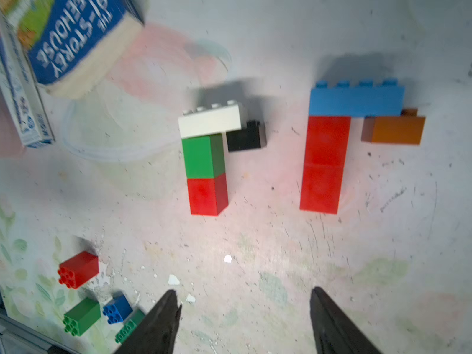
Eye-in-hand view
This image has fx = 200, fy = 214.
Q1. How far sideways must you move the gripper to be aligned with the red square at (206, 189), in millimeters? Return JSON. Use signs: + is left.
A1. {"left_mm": 37}

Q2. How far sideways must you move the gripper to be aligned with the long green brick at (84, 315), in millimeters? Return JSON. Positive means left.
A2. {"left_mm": 269}

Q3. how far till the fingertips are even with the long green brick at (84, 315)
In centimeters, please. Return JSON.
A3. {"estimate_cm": 14.6}

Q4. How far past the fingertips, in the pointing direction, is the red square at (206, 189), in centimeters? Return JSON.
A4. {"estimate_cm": 12.3}

